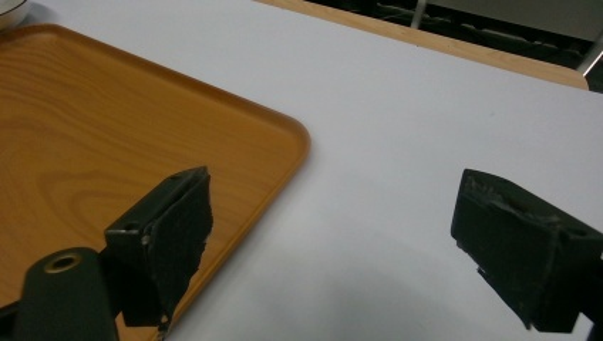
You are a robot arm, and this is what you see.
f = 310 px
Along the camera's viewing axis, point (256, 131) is 0.261 m out.
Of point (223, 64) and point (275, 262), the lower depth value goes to point (275, 262).
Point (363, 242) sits 0.199 m from the camera.
